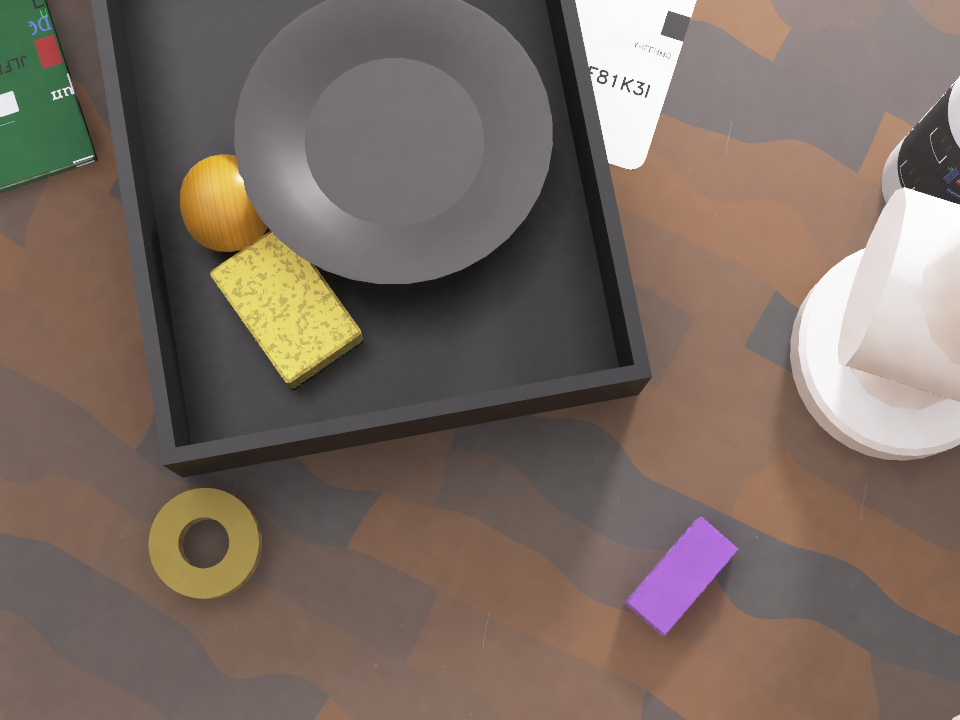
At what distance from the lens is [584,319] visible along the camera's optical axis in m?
1.085

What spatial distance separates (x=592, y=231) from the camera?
3.582 feet

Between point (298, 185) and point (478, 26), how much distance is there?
156 millimetres

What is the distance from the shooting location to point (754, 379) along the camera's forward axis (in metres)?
1.084

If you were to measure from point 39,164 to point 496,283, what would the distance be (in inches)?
12.23

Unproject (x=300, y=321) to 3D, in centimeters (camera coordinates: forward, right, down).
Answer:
(104.8, -11.4, -2.4)

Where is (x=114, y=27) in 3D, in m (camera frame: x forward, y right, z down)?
(1.057, -0.233, -0.212)

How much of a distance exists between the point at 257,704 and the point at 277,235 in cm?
29.5

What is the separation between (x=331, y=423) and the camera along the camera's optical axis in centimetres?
99.8

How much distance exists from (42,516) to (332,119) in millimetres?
315

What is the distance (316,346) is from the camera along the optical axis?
1.046 metres

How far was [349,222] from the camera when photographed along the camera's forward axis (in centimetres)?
104.4

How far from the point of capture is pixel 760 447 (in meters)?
1.076

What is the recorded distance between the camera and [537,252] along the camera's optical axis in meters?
1.092
